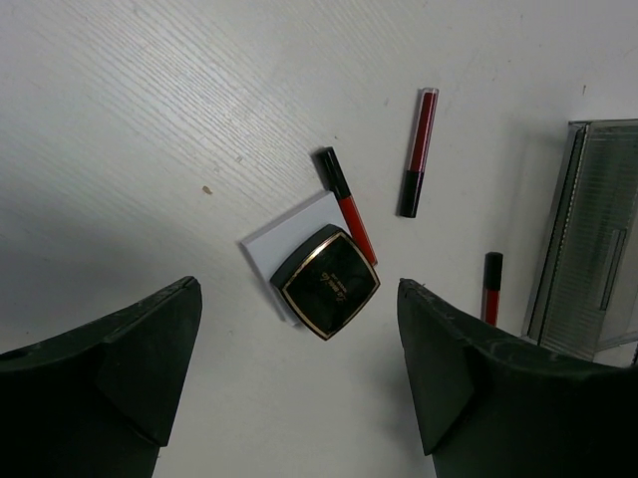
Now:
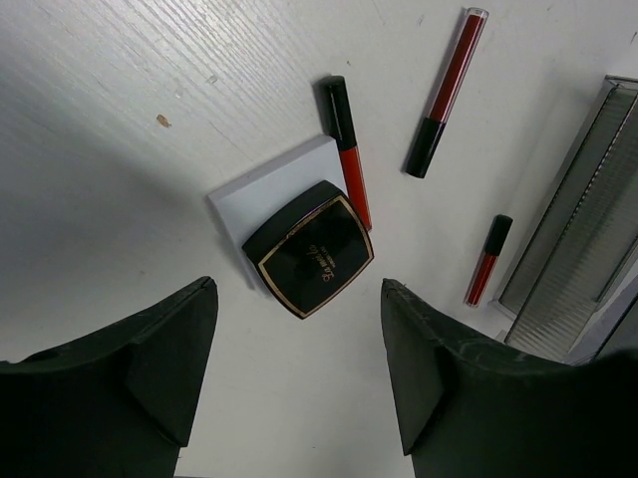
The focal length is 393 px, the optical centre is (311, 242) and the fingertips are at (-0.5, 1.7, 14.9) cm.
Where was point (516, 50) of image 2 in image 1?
[474, 111]
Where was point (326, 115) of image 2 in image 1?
[324, 176]
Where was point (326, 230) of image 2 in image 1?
[334, 260]
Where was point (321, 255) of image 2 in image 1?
[332, 281]
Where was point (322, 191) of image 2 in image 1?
[327, 230]
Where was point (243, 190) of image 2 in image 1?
[267, 234]
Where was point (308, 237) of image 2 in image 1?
[319, 266]
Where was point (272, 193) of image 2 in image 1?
[289, 236]
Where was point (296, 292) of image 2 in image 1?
[317, 315]
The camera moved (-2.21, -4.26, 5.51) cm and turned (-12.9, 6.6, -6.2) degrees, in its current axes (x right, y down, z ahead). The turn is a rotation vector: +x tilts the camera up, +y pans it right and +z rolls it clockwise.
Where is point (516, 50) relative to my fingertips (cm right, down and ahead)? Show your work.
Same point in image 1: (474, 111)
Lens distortion: small
Without the rotation = (474, 111) rotated by (12.9, -6.6, 6.2) degrees = (455, 30)
Disparity in x = 455 - 516 = -61 px
Pixels from centre = 455 - 311 = 144 px
Depth = (focal length × move right - pixels from centre × move ahead) / disparity = (393 × (-2.21) - 144 × 5.51) / (-61) = (-868.53 - 793.44) / (-61) = -1661.97 / (-61) = 27.2 cm
Right of the camera ≈ 14.4 cm
Down from the camera ≈ -13.5 cm
Offset = (right, down, depth) - fingertips = (14.4, -13.5, 27.2) - (-0.5, 1.7, 14.9) = (14.9, -15.2, 12.3) cm
Is that point where the fingertips would close? no
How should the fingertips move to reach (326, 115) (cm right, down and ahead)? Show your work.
Same point in image 1: (324, 176)
Lens distortion: small
Without the rotation = (324, 176) rotated by (12.9, -6.6, 6.2) degrees = (290, 79)
Disparity in x = 290 - 326 = -36 px
Pixels from centre = 290 - 311 = -21 px
Depth = (focal length × move right - pixels from centre × move ahead) / disparity = (393 × (-2.21) - (-21) × 5.51) / (-36) = (-868.53 - (-115.71)) / (-36) = -752.82 / (-36) = 20.9 cm
Right of the camera = (x - centre x) × depth / focal length = (326 - 311) × 20.9 / 393 = 0.8 cm
Down from the camera = (y - centre y) × depth / focal length = (115 - 242) × 20.9 / 393 = -6.8 cm
Offset = (right, down, depth) - fingertips = (0.8, -6.8, 20.9) - (-0.5, 1.7, 14.9) = (1.3, -8.5, 6.0) cm
Is that point where the fingertips would close? no
